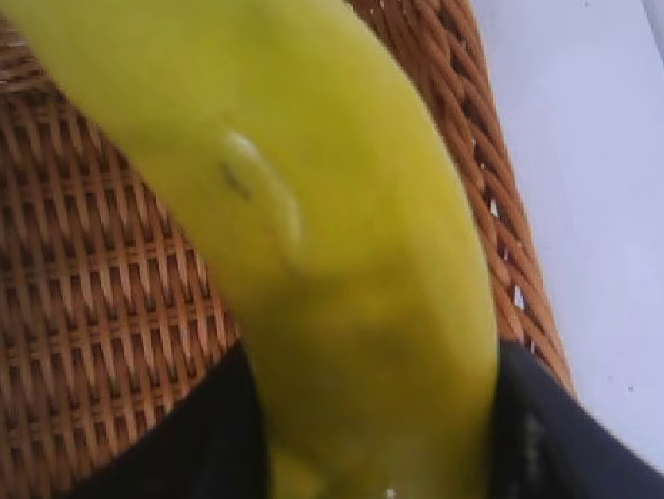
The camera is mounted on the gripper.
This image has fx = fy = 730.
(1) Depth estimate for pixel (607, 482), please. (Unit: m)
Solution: Close to 0.079 m.
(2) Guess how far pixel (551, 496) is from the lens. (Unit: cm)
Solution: 8.3 cm, roughly.
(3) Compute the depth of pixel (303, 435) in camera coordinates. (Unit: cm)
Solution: 9.4 cm.
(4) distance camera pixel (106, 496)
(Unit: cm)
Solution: That's 7.7 cm.
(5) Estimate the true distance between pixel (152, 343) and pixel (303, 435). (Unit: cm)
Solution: Approximately 12.7 cm.
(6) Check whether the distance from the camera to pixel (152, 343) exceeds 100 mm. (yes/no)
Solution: Yes.
